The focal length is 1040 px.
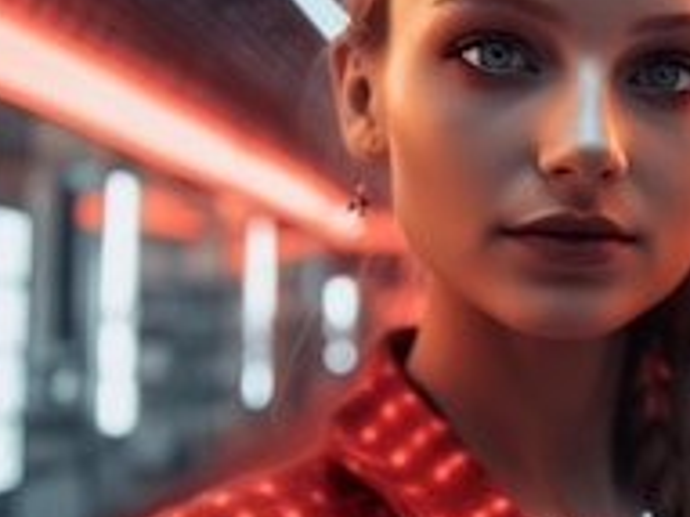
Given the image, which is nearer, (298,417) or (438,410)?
(438,410)

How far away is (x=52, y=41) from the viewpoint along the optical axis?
3047 mm

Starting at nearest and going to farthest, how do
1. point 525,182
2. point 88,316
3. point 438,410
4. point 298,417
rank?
point 525,182 < point 438,410 < point 298,417 < point 88,316

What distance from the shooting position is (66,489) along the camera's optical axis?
6834mm

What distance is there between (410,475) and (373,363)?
125mm

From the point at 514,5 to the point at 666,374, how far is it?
1.18 ft

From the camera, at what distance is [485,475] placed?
720mm

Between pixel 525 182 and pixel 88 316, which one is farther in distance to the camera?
pixel 88 316

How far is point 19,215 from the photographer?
6254 mm

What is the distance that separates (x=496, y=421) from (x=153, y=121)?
10.8 ft

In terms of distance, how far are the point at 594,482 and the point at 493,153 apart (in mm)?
303

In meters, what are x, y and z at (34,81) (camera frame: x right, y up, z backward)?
(-0.83, 0.49, -3.14)

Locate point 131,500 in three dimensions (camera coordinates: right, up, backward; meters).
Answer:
(-1.40, -1.68, -7.68)

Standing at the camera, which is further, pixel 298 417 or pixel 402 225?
pixel 298 417

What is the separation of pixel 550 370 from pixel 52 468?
635 cm

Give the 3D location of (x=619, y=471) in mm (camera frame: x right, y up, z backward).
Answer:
(226, -175, -830)

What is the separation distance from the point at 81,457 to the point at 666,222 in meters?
6.81

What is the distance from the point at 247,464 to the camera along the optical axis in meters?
0.88

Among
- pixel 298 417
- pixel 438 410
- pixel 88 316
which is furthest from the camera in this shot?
pixel 88 316

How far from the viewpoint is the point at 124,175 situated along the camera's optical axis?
7.31 metres

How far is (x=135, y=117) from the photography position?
3.83 metres

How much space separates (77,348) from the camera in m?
7.07

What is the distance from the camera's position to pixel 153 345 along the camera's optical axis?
309 inches
